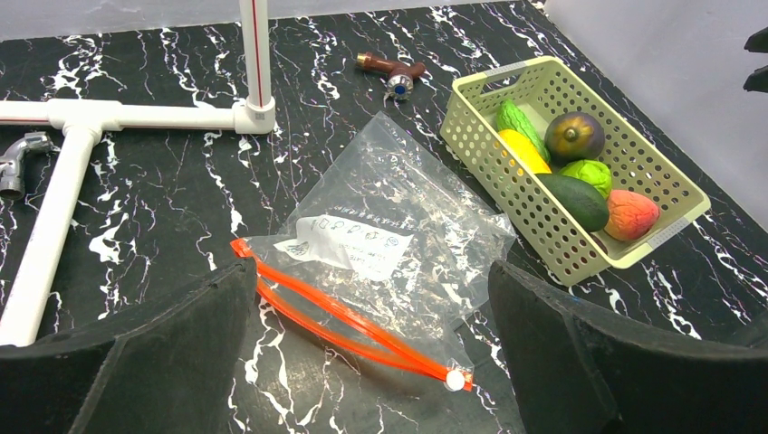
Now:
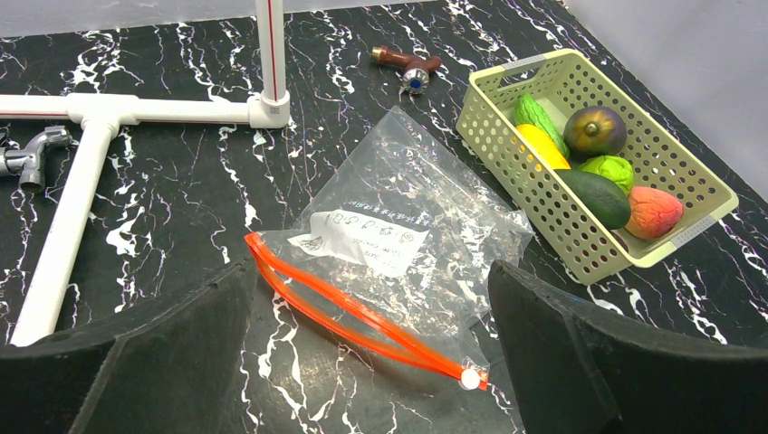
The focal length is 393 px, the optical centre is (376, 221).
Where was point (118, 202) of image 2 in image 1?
[101, 208]
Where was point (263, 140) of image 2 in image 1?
[248, 146]
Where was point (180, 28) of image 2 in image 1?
[164, 33]
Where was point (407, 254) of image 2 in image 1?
[392, 258]
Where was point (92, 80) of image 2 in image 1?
[74, 85]
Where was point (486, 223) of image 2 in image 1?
[470, 227]
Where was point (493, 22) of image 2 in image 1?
[475, 29]
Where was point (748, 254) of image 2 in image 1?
[720, 254]
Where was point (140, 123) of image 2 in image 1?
[124, 129]
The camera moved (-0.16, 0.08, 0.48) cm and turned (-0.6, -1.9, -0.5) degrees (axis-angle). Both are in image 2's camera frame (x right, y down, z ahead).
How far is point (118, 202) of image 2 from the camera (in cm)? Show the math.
Same point in image 1: (101, 208)
Lens distortion: small
Corrected for the turn = (101, 208) rotated by (0.6, 1.9, 0.5) degrees = (120, 202)
Shift in x = 120 - 118 = 2 px, too small to triangulate
Estimated depth ≈ 40.9 cm
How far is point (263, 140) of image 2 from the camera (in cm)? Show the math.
Same point in image 1: (248, 146)
Lens distortion: small
Corrected for the turn = (248, 146) rotated by (0.6, 1.9, 0.5) degrees = (263, 141)
Shift in y = 141 - 140 = 1 px, too small to triangulate
Estimated depth ≈ 48.5 cm
